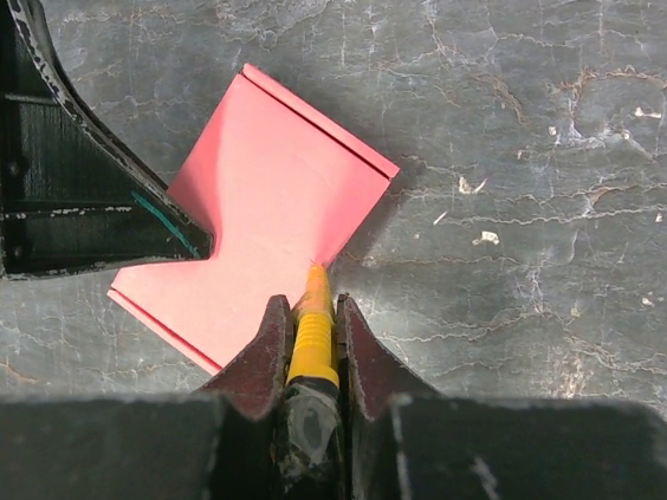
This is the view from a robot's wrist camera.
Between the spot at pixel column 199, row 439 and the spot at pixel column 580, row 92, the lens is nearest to the spot at pixel column 199, row 439.
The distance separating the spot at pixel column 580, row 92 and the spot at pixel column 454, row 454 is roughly 202 millimeters.
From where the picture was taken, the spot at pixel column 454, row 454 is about 32 millimeters away.
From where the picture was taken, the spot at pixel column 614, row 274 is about 187 millimeters away.
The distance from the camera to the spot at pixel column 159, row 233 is 190 millimeters.
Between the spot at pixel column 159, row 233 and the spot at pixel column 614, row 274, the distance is 186 millimeters.
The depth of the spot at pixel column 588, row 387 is 189 millimeters.
